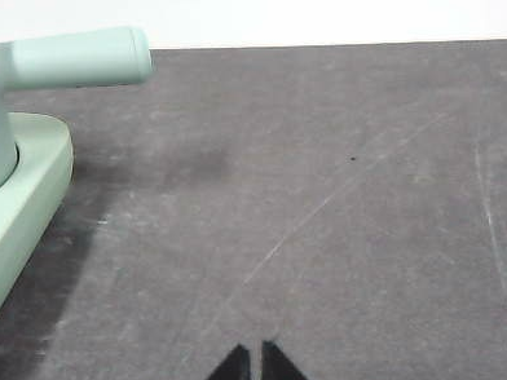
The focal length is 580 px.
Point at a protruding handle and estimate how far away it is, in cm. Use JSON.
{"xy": [75, 57], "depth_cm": 31.6}
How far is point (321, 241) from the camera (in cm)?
35.9
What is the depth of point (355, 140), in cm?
47.5
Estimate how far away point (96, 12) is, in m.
0.677
